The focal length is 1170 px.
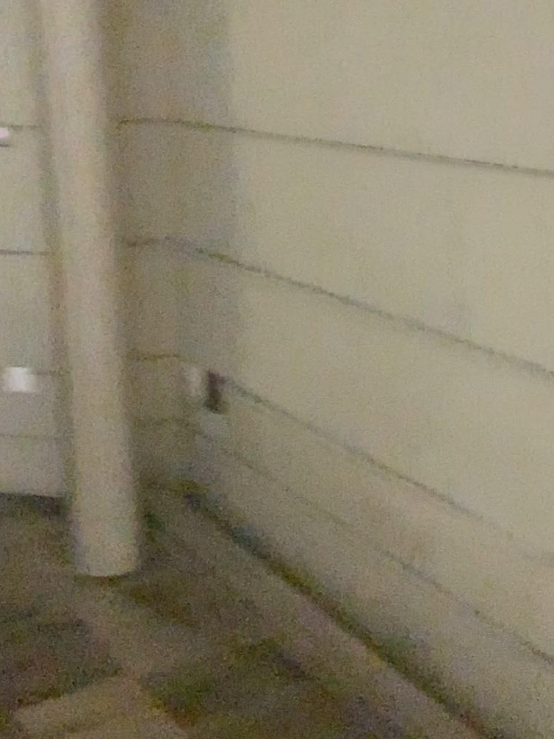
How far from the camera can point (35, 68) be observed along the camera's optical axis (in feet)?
10.4

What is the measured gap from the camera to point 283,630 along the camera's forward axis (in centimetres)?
295

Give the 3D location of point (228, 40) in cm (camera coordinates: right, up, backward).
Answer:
(-13, 90, -316)

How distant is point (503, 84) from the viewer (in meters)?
2.28

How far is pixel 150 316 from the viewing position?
12.7ft

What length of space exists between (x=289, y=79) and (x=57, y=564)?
153 centimetres

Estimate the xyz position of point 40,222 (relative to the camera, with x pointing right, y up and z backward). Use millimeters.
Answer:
(-661, 412, -3261)

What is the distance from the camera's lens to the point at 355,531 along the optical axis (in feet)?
10.0

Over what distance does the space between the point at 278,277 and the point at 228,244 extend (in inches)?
10.8

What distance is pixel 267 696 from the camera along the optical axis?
2758 millimetres

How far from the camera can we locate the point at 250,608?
10.2 feet

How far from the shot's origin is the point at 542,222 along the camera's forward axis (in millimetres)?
2255

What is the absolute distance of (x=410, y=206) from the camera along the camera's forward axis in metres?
2.61

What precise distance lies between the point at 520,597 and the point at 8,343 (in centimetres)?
196

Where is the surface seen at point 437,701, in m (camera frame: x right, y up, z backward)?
(0.39, -0.80, -2.86)

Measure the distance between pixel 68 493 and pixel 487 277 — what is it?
147cm
